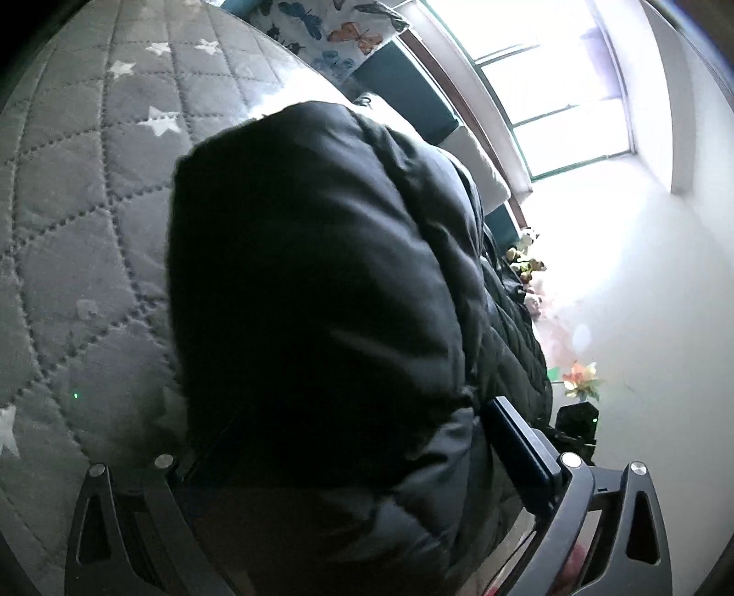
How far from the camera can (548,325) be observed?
65.62 inches

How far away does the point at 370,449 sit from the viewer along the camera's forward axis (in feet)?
0.227

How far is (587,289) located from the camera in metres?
1.562

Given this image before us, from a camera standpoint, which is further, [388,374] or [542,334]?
[542,334]

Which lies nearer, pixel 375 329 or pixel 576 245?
pixel 375 329

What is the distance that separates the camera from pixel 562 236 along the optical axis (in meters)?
1.864

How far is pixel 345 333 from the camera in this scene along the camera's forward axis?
0.214ft

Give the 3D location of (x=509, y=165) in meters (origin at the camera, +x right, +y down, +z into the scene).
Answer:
(1.271, -1.352, 2.014)

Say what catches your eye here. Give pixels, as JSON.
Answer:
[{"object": "grey star-quilted bed", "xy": [69, 229]}, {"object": "black puffer jacket", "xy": [320, 284]}, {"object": "bright window", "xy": [550, 77]}]

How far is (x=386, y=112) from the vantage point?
3.213ft

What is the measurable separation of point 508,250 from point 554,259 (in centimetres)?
40.3

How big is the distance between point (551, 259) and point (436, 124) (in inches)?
54.63

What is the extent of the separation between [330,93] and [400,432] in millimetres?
321

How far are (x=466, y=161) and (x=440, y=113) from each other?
0.321 m

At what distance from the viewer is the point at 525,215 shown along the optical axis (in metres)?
2.184

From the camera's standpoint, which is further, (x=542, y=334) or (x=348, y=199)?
(x=542, y=334)

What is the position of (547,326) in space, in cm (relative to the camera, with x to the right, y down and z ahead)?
(124.9, 6.2, 167.4)

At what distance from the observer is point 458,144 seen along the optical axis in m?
1.280
